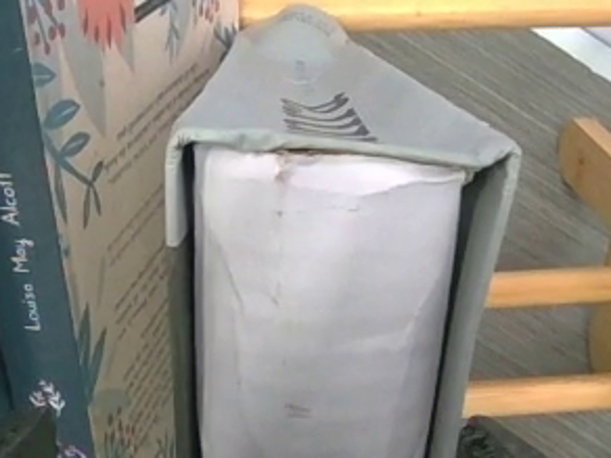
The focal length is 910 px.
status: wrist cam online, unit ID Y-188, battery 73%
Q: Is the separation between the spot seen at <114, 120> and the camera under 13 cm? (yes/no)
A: No
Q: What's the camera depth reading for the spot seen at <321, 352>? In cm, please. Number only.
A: 10.8
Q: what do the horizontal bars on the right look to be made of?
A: light-coloured wood
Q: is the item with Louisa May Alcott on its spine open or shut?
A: shut
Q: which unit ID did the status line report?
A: Y-188
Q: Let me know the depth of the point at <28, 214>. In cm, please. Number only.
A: 20.1
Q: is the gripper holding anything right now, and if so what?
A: can't tell for sure from this view
